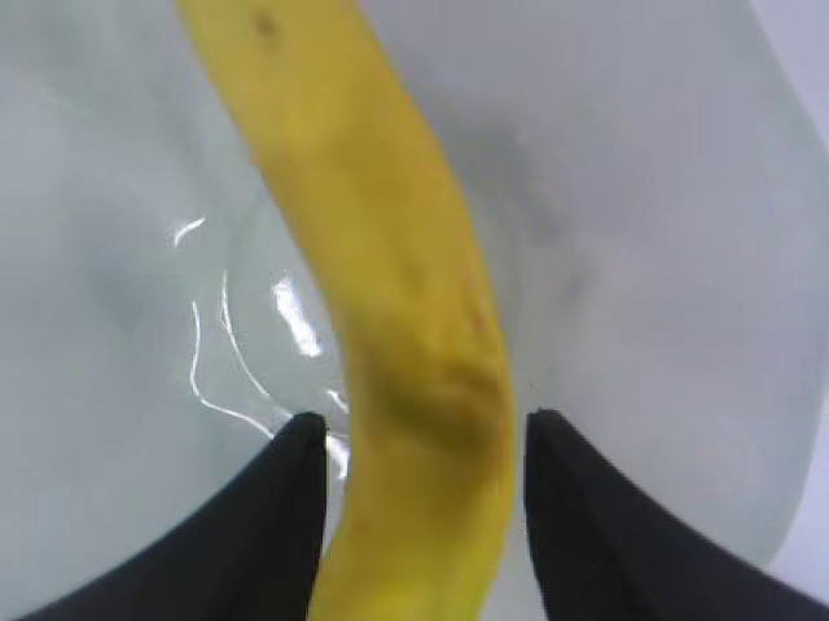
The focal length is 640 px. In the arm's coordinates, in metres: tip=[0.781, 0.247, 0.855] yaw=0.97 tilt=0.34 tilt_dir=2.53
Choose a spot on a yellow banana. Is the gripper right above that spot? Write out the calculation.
Yellow banana: at (346, 154)
Going straight down, the gripper lands at: (427, 450)
Offset right in the picture ≈ -0.019 m
Offset up in the picture ≈ 0.065 m
Picture right, in the arm's axes = (cos(yaw), sin(yaw)) = (cos(0.97), sin(0.97)) = (0.565, 0.825)
Picture up, in the arm's axes = (-sin(yaw), cos(yaw)) = (-0.825, 0.565)
Move = offset right × picture right + offset up × picture up = -0.019 × (0.565, 0.825) + 0.065 × (-0.825, 0.565) = (-0.064, 0.021) m
Target = tip + move = (0.781, 0.247) + (-0.064, 0.021) = (0.717, 0.268) m
Length of the move = √((-0.064)² + 0.021²) = 0.067 m
Lined up (within 0.02 m)? 0.067 ≥ 0.02, so no
